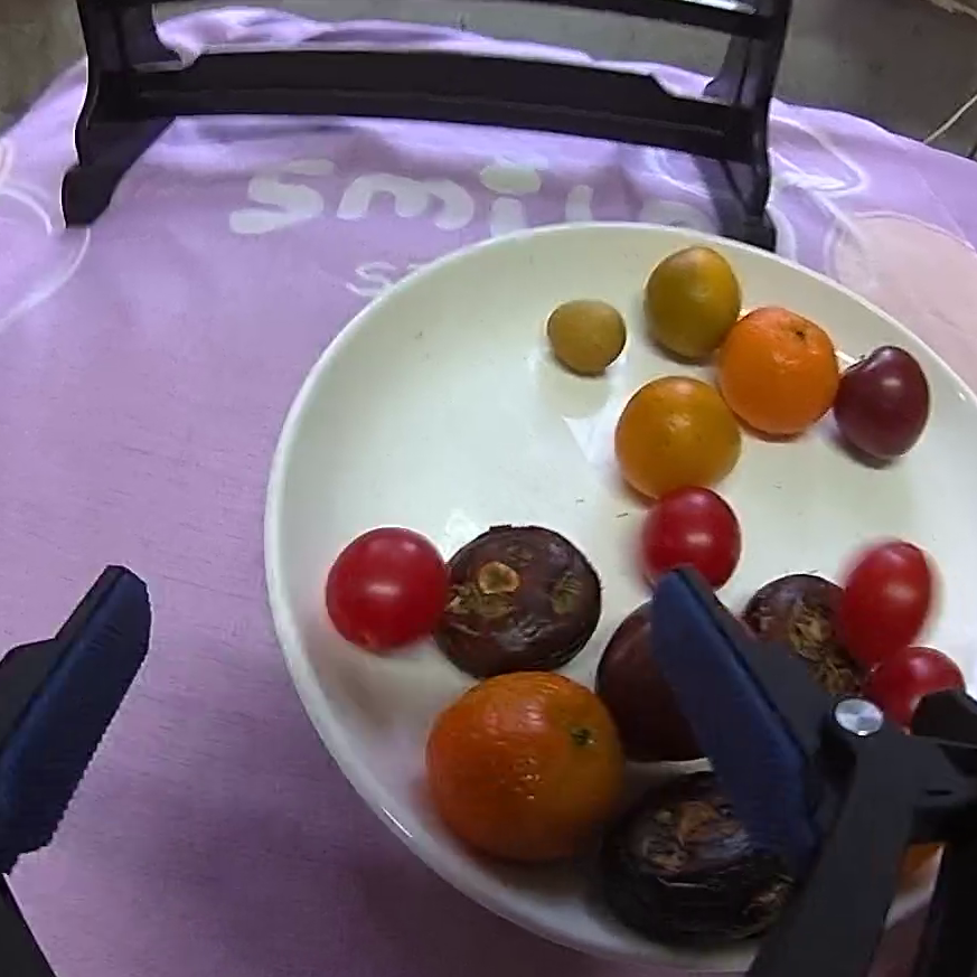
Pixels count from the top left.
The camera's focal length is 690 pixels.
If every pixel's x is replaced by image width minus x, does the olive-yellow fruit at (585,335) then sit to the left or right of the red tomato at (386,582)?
Left.
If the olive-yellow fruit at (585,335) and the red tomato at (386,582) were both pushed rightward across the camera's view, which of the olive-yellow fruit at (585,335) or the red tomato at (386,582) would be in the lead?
The olive-yellow fruit.
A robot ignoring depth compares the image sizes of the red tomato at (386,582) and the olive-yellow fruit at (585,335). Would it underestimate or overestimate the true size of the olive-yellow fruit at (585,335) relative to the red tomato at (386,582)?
Underestimate.
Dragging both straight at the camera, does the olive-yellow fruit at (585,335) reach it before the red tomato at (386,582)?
No.
